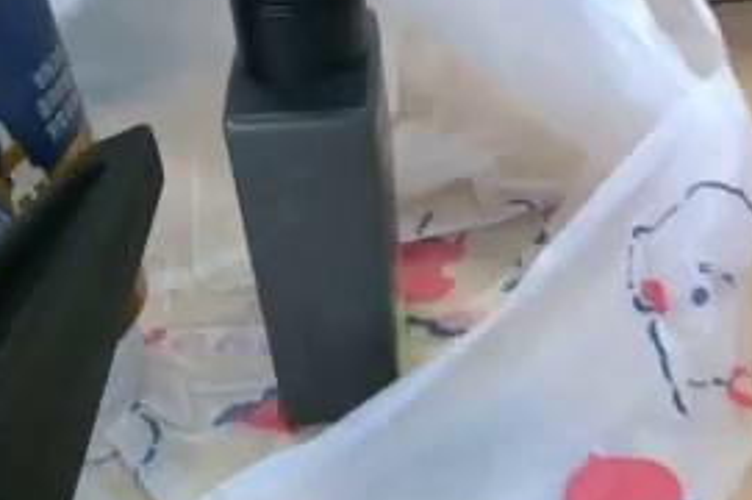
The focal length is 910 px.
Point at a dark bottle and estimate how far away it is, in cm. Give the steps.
Pixel: (303, 118)
Endpoints: (232, 155), (387, 143)
Size in pixels = sqrt((387 - 232)**2 + (155 - 143)**2) = 155 px
Real size ~ 3.4 cm
Depth = focal length * real size / size in pixels = 910 * 3.4 / 155 = 20.0 cm
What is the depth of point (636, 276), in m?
0.22
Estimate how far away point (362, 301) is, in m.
0.23
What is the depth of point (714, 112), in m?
0.24
